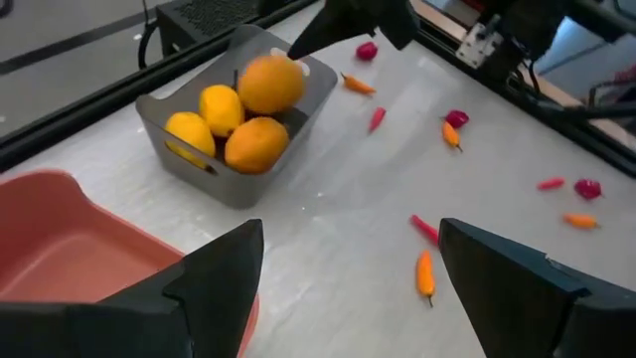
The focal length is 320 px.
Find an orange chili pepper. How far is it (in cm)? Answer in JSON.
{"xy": [424, 263], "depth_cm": 36.4}
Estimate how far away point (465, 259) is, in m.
0.090
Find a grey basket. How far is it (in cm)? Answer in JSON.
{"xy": [237, 188], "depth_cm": 30.7}
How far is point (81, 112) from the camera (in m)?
0.339
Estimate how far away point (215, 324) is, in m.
0.072
